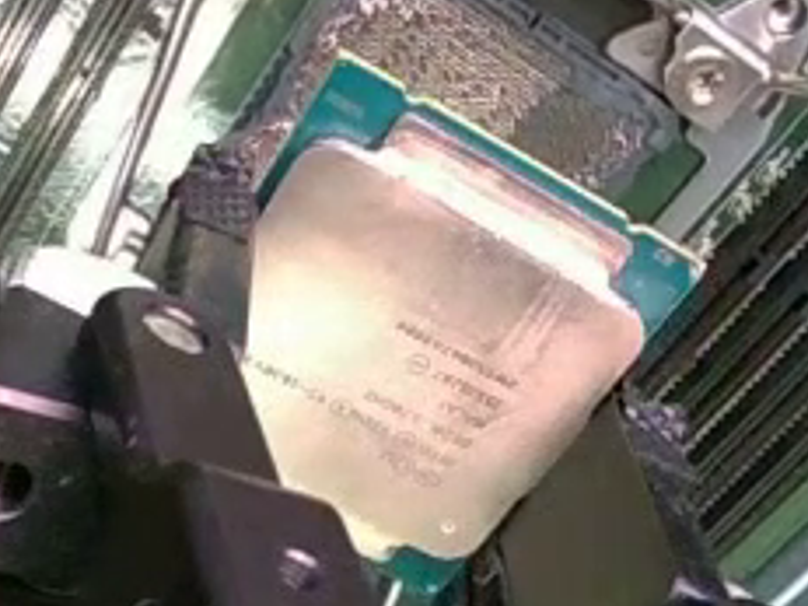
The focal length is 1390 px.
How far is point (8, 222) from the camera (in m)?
0.202
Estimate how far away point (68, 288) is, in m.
0.120
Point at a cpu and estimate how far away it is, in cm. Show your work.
Pixel: (445, 362)
Edge pixels: (254, 227), (577, 429)
Span in the image = √((577 - 254)² + (429 - 227)²) = 381 px
True span ≈ 4.2 cm
Depth = focal length · true span / span in the image = 1390 · 4.2 / 381 = 15.3 cm
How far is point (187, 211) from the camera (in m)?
0.134
